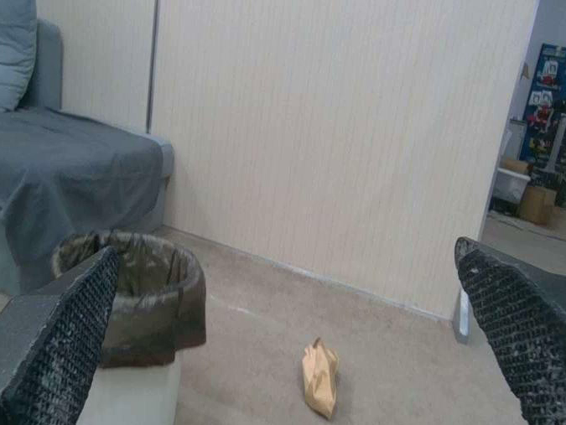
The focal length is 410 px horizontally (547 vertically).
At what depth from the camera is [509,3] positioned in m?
1.218

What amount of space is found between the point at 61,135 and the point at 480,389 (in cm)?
137.4

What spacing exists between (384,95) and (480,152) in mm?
324

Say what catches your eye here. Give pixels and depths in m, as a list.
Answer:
- bin (139, 339): 0.598 m

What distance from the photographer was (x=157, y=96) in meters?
1.617

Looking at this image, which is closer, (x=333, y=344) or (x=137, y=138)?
(x=333, y=344)

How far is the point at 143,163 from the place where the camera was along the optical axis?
1412mm

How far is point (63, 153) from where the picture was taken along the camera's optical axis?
3.594ft

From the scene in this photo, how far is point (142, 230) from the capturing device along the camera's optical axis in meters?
1.503

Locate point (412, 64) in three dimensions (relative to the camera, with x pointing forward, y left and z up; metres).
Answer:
(1.339, -0.400, 0.344)

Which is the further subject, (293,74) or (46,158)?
(293,74)

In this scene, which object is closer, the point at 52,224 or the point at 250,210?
the point at 52,224

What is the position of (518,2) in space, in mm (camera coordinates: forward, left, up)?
(1209, -647, 431)

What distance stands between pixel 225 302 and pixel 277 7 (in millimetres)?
766

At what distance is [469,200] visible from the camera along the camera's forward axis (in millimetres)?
1372

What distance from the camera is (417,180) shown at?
4.620 feet

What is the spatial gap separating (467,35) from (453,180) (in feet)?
1.078

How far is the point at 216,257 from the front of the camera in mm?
1499
